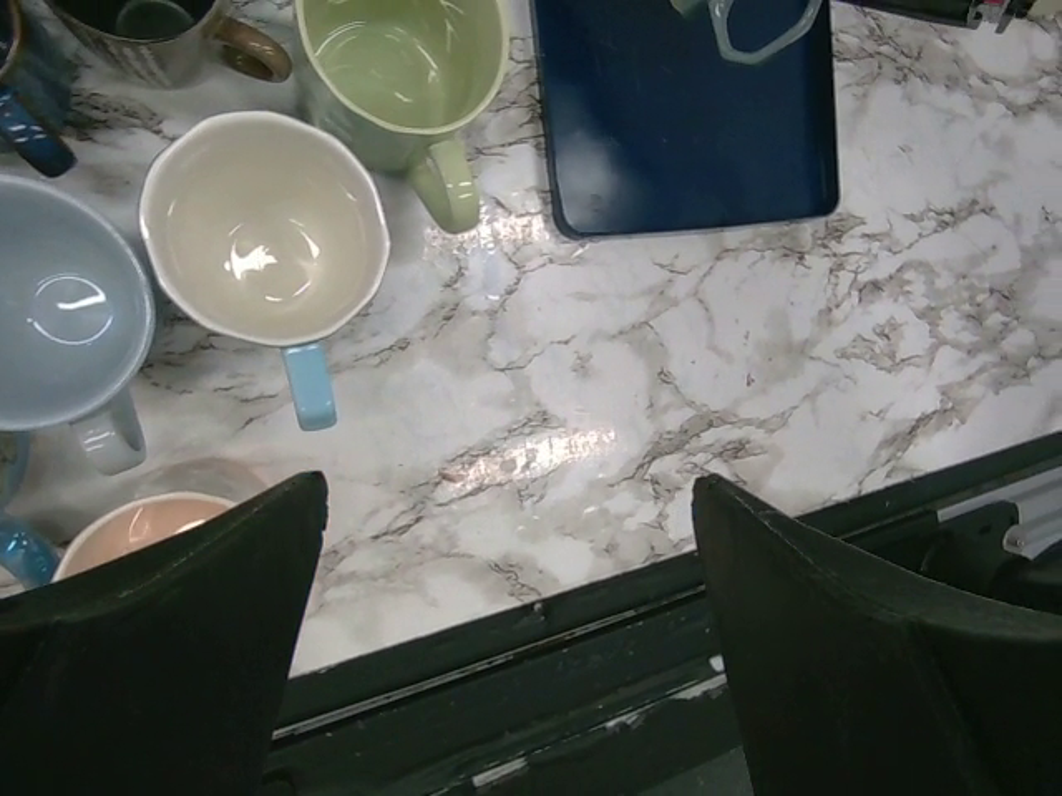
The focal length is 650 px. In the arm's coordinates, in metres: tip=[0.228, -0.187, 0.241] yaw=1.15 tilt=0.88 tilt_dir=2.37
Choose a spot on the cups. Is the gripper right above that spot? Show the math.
Cups: pixel (266, 249)
Going straight down, the gripper lands at: (367, 414)
Gap right in the image ≈ -0.050 m
Gap up in the image ≈ 0.084 m
Image right, in the arm's axes = (cos(yaw), sin(yaw)) = (cos(1.15), sin(1.15)) = (0.408, 0.913)
Image up, in the arm's axes = (-sin(yaw), cos(yaw)) = (-0.913, 0.408)
Move = gap right · image right + gap up · image up = -0.050 · (0.408, 0.913) + 0.084 · (-0.913, 0.408) = (-0.097, -0.011) m
Goal = tip + move = (0.228, -0.187) + (-0.097, -0.011) = (0.131, -0.198) m
Distance to move = √((-0.097)² + (-0.011)²) = 0.098 m
Lined up (within 0.02 m)? 0.098 ≥ 0.02, so no
